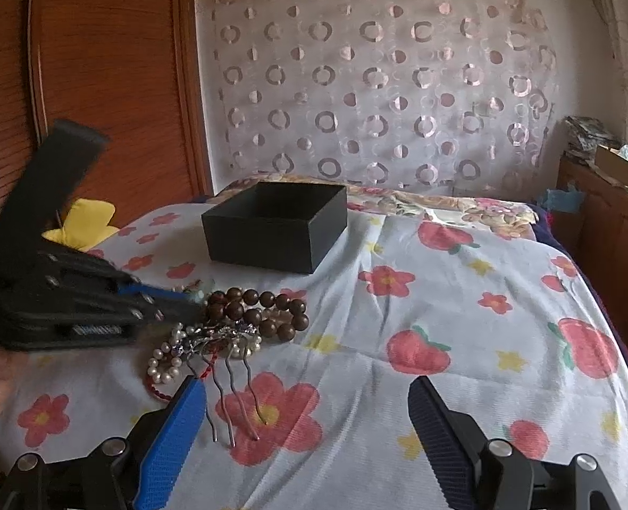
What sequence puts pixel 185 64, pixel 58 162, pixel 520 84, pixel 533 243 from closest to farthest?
pixel 58 162
pixel 533 243
pixel 185 64
pixel 520 84

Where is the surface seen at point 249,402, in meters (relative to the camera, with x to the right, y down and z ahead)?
(-0.042, 0.095, 0.194)

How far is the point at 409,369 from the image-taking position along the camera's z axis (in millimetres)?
214

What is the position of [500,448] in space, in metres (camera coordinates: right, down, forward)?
(0.048, 0.047, 0.062)

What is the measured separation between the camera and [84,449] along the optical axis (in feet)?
0.488

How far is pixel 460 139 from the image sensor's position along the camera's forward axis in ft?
6.149

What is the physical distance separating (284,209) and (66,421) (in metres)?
0.355

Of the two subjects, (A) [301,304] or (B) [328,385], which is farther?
(A) [301,304]

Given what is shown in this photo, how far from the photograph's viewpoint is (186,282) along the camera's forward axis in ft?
1.084

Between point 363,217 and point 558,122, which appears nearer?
point 363,217

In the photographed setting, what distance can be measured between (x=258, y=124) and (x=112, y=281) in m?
2.216

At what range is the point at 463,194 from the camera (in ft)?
6.678

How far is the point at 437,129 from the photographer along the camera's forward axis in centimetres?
189.8

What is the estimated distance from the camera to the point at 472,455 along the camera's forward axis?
0.206 ft

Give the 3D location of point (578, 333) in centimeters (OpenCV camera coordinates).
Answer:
(25.1, 6.4, 22.8)

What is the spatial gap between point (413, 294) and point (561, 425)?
178mm

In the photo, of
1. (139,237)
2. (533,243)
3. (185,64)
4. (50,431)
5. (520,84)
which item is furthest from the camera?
(520,84)

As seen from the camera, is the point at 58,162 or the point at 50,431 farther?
the point at 50,431

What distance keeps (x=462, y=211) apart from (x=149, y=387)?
1.298 m

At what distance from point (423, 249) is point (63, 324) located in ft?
1.173

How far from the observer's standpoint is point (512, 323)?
249 millimetres

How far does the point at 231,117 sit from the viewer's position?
2197 mm

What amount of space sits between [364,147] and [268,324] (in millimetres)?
2034
